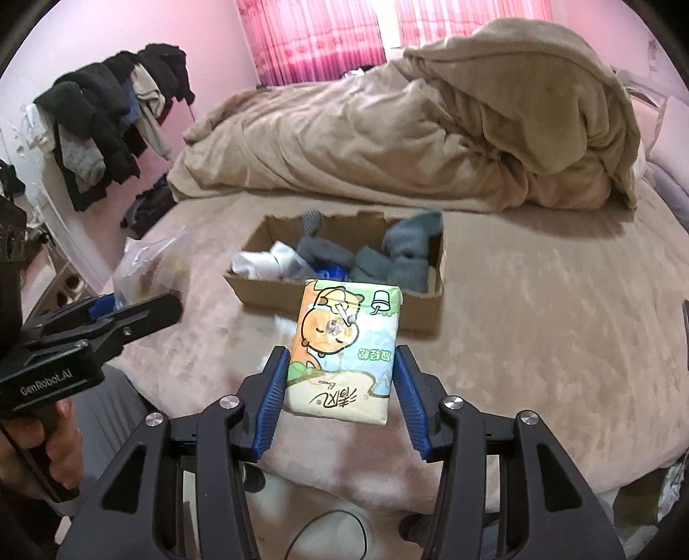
Looking at the cartoon-printed tissue pack, how wide is it?
Answer:
0.044 m wide.
What's the z-distance of the cartoon-printed tissue pack from the camera?
Answer:
Somewhere near 0.107 m.
